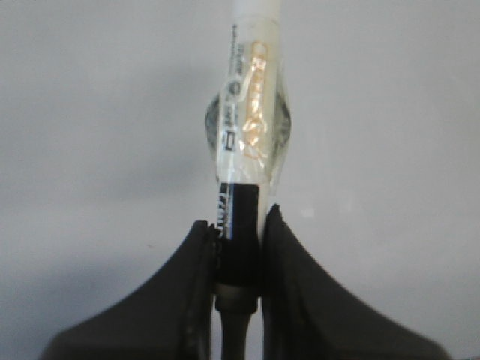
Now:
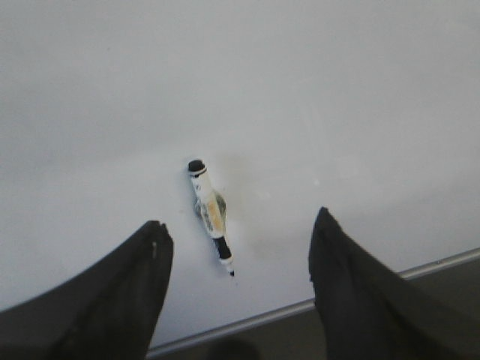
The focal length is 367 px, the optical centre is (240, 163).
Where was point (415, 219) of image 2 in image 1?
[452, 304]
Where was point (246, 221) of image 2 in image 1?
hidden
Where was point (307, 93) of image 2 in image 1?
[362, 114]
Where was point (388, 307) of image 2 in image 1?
on the gripper
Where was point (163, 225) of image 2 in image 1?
on the gripper
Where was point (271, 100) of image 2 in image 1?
[309, 115]
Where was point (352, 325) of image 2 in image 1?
on the gripper
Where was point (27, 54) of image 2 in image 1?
out of view
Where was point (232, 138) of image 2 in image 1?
hidden
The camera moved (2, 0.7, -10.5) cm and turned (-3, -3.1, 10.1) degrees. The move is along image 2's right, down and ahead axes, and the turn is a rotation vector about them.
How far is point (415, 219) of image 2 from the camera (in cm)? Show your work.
Match in image 1: (452, 304)
Lens distortion: small
With the camera's turn undone = (452, 304) rotated by (3, 3.1, -10.1) degrees = (496, 245)
Parallax in x = 496 - 415 = 81 px
Pixels from centre = 496 - 240 = 256 px
Depth = (focal length * move right - pixels from centre * move ahead) / parallax = (367 * 2 - 256 * (-10.5)) / 81 = (734 - (-2688)) / 81 = 3422 / 81 = 42.2 cm
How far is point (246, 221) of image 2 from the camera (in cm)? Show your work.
Match in image 1: hidden, so can't triangulate
Depth ~ 37.7 cm
